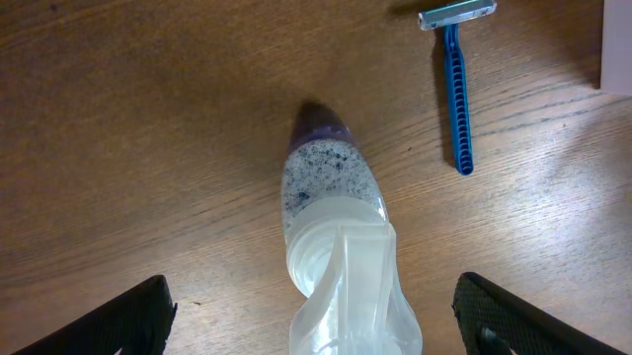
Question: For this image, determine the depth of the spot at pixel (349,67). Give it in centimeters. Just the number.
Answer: 21.2

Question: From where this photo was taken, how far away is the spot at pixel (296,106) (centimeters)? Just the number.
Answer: 22.1

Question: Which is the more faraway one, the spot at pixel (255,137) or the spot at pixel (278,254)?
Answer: spot at pixel (278,254)

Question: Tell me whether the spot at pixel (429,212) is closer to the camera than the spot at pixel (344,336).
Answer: no

